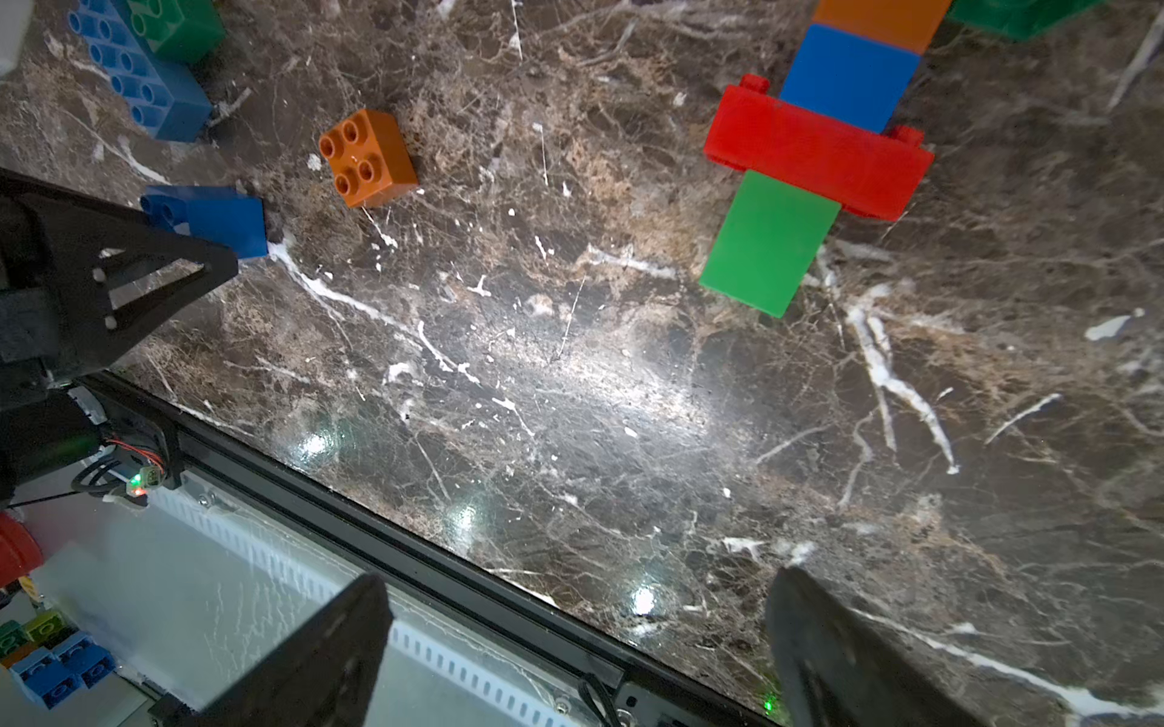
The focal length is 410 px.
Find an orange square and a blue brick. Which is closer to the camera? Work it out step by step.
Orange square: pixel (361, 147), depth ≈ 19.0 cm
Blue brick: pixel (850, 74), depth ≈ 12.0 cm
Compare the depths: 12.0 < 19.0
Closer to the camera: blue brick
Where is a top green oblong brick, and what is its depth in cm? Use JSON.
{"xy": [179, 26], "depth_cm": 20.0}
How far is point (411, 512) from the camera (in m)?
0.294
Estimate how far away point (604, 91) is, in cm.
16.9
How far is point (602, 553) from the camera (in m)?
0.251
